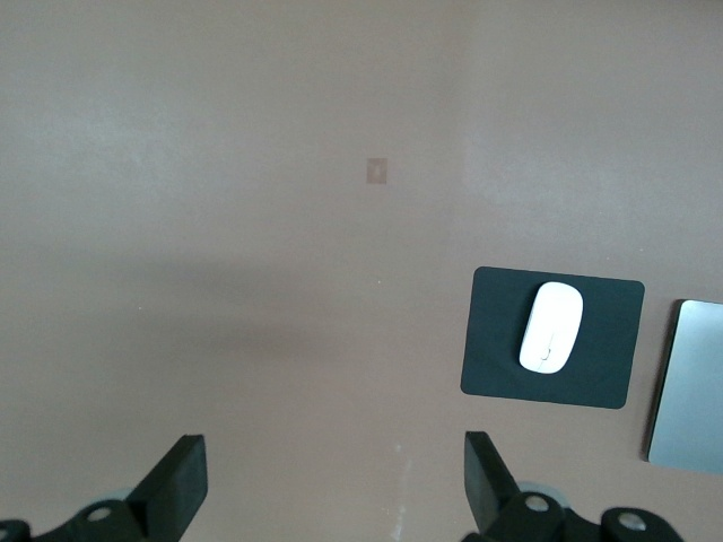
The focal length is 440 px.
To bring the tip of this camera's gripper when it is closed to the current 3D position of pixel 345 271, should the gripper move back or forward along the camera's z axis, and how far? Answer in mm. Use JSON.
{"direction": "forward", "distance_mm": 377}

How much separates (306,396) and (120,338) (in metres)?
0.26

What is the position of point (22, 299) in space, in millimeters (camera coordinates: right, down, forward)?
(-447, 31, 566)

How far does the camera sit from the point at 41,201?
0.55 metres

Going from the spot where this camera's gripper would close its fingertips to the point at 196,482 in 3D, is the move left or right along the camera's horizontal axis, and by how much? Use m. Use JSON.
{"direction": "left", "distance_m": 0.045}

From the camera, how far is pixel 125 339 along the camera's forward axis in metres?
0.57

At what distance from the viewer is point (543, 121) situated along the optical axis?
0.51 metres

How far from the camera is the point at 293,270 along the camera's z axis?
1.786 feet

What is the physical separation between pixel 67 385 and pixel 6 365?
0.09m

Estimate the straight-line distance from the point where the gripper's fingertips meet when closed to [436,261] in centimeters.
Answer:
39.1

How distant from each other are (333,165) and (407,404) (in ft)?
1.03

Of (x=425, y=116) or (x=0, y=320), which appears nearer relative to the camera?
(x=425, y=116)

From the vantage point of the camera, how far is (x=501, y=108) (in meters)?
0.51

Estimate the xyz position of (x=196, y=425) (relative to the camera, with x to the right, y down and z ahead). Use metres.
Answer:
(-0.223, 0.197, 0.575)

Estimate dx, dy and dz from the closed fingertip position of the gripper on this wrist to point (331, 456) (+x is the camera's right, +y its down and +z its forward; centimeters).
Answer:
(-3.3, 17.5, 40.7)

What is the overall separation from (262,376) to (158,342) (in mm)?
142

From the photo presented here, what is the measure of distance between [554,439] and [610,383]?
100mm

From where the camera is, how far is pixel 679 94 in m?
0.50

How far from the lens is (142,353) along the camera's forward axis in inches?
22.32

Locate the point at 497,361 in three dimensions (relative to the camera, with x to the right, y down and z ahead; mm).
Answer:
(165, 107, 546)

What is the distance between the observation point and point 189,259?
21.62 inches

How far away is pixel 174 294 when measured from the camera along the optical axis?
1.822 feet

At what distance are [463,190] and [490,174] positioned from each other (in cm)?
3.7

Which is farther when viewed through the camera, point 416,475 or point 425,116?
point 416,475

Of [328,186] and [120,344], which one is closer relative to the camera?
[328,186]
